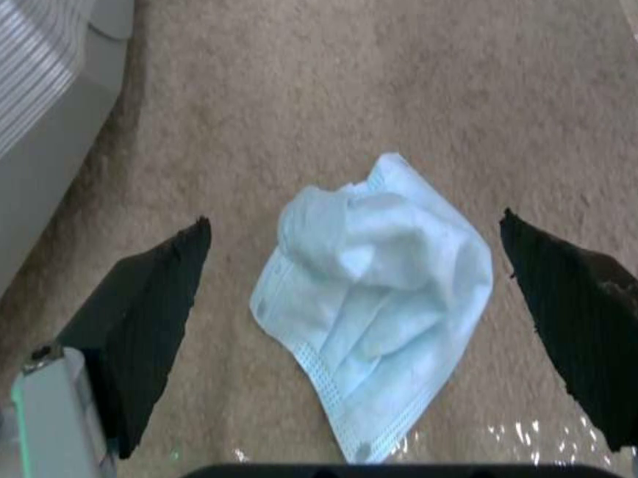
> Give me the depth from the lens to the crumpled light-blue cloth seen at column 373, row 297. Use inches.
6.5
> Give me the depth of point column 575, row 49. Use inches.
9.0
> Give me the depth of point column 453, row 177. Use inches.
8.0
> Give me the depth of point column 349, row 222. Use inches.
5.6
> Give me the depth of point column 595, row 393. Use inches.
3.2
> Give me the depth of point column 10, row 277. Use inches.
6.6
